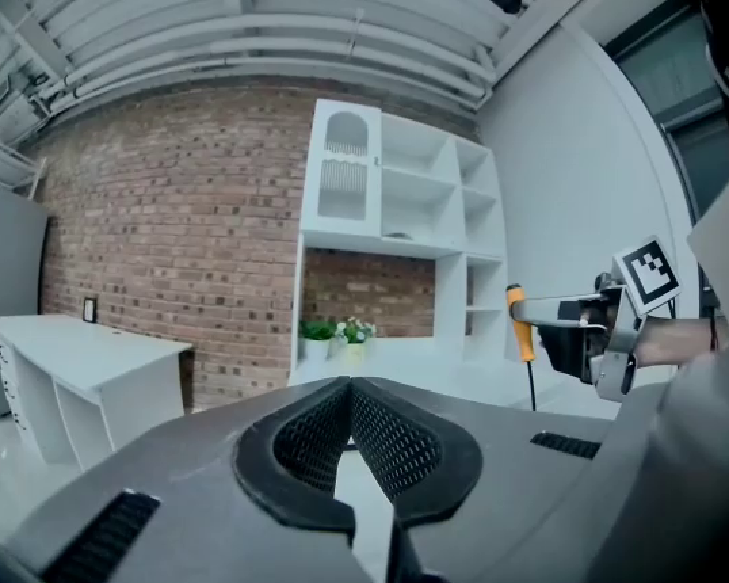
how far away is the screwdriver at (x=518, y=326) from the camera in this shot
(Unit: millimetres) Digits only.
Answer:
228
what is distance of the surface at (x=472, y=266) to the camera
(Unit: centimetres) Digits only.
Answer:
111.0
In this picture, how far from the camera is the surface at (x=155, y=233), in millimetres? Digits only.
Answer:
746
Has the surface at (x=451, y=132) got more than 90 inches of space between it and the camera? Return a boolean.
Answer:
False
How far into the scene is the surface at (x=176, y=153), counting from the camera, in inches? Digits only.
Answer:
29.6
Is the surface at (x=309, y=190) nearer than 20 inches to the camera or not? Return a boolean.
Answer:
False
